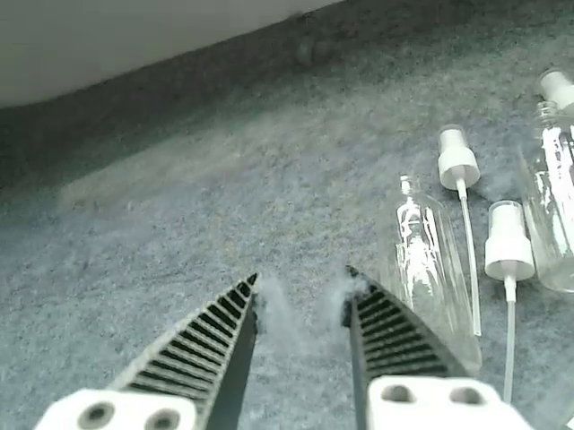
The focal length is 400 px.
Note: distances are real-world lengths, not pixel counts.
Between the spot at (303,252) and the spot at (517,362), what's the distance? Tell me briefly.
Best guess: 13.1cm.
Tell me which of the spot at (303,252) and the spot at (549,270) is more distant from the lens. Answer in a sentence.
The more distant is the spot at (303,252).
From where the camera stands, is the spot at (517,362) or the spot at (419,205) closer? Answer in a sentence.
The spot at (517,362) is closer to the camera.
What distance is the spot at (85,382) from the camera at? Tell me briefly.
26.0cm, roughly.
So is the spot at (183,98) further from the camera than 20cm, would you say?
yes
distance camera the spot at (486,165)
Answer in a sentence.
That's 26.2cm.
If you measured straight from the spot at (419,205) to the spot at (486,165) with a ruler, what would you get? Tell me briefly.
Approximately 5.1cm.
